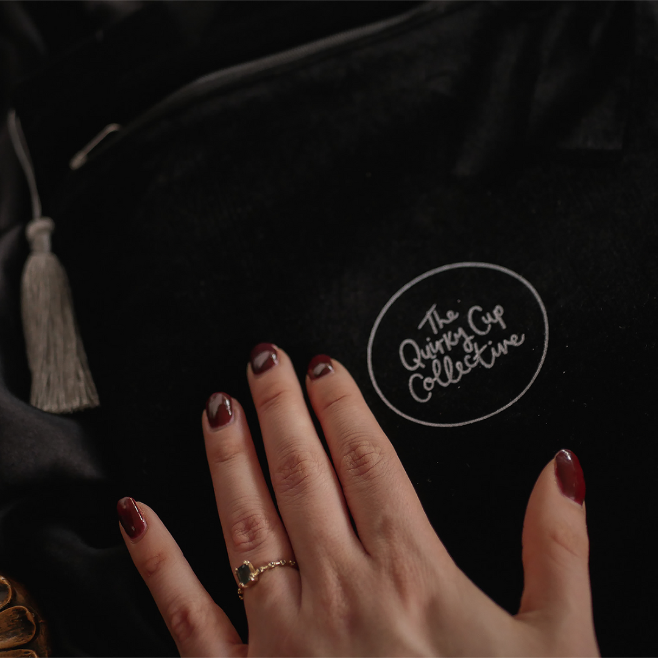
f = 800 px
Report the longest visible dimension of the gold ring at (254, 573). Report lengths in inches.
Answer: 0.7
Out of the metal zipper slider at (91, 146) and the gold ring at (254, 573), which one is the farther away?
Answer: metal zipper slider
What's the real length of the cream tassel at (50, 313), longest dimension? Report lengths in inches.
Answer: 4.5
